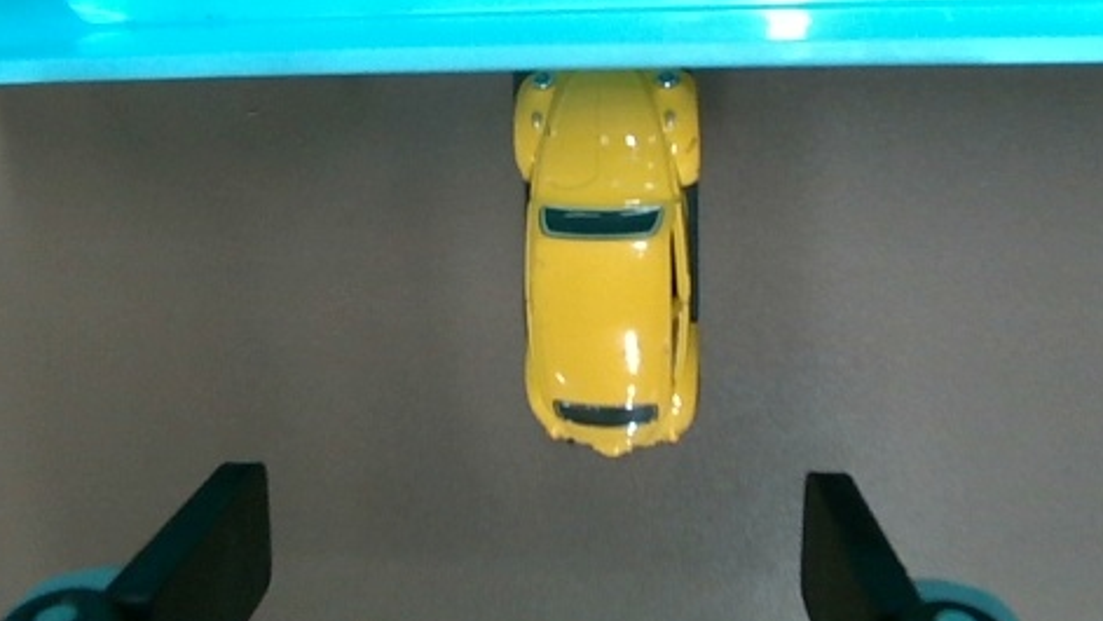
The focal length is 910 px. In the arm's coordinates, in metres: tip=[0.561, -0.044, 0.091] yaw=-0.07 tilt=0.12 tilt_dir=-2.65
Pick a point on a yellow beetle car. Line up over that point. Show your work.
Yellow beetle car: pixel (612, 287)
Where the gripper would land: (580, 388)
Gap right in the image ≈ 0.009 m
Gap up in the image ≈ 0.027 m
Image right, in the arm's axes = (cos(yaw), sin(yaw)) = (cos(-0.07), sin(-0.07)) = (0.998, -0.070)
Image up, in the arm's axes = (-sin(yaw), cos(yaw)) = (0.070, 0.998)
Move = gap right × image right + gap up × image up = 0.009 × (0.998, -0.070) + 0.027 × (0.070, 0.998) = (0.011, 0.026) m
New position = tip + move = (0.561, -0.044) + (0.011, 0.026) = (0.572, -0.018) m
Length of the move = √(0.011² + 0.026²) = 0.028 m
Lined up to begin with (within 0.02 m)? 0.028 ≥ 0.02, so no
